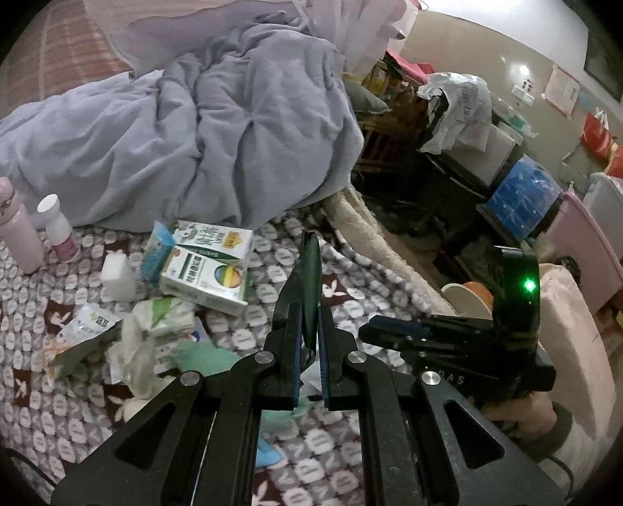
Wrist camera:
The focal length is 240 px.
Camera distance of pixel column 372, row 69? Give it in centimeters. The camera is 81.0 cm from pixel column 372, row 69.
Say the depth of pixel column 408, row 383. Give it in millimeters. It's roughly 69 mm from the lens.
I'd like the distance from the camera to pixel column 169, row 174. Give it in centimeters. Pixel column 169, row 174 sits about 26.0 cm away.
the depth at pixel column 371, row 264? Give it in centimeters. I'd say 35.2 cm.
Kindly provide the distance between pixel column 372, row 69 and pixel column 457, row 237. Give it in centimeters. Somewhere around 94.8 cm.
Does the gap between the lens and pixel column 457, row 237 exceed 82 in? no
